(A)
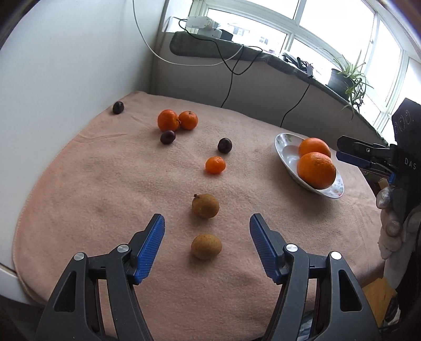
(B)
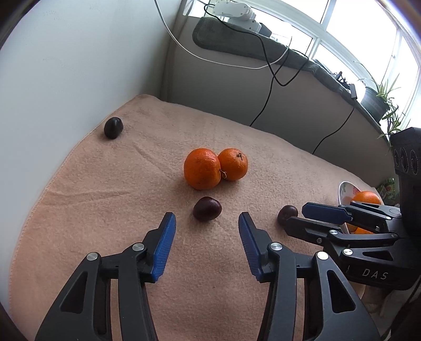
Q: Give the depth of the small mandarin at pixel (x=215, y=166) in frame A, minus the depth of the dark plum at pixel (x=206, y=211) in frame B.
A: 8.5 centimeters
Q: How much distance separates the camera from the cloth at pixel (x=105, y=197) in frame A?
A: About 15.6 centimeters
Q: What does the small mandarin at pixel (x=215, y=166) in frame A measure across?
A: About 2.9 centimeters
